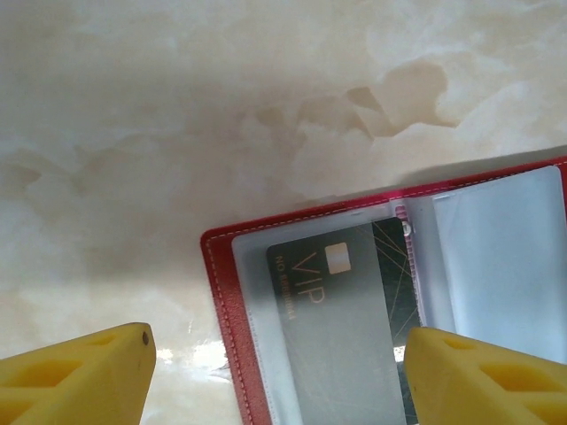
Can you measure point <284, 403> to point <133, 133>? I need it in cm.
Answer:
12.7 cm
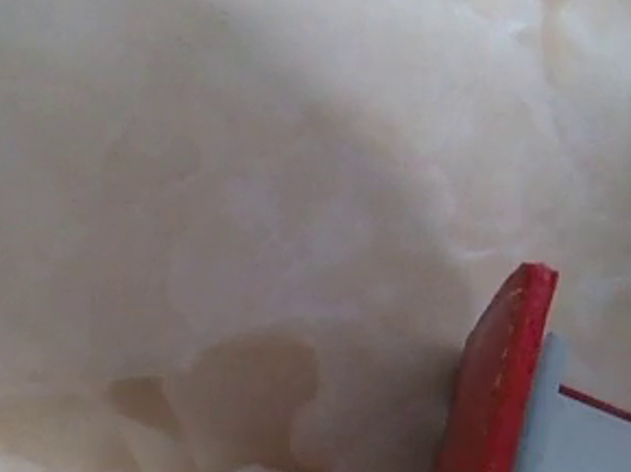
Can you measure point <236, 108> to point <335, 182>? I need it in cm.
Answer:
2.3 cm
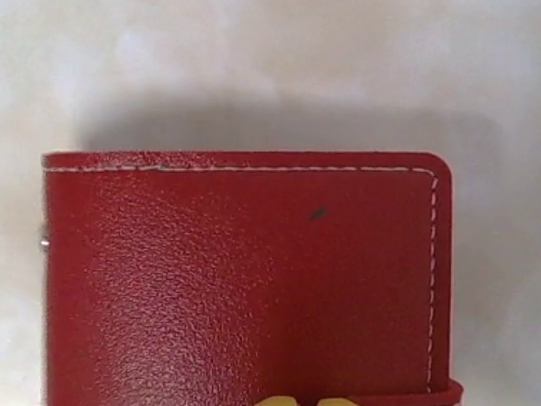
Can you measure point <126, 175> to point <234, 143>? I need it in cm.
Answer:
3.0 cm
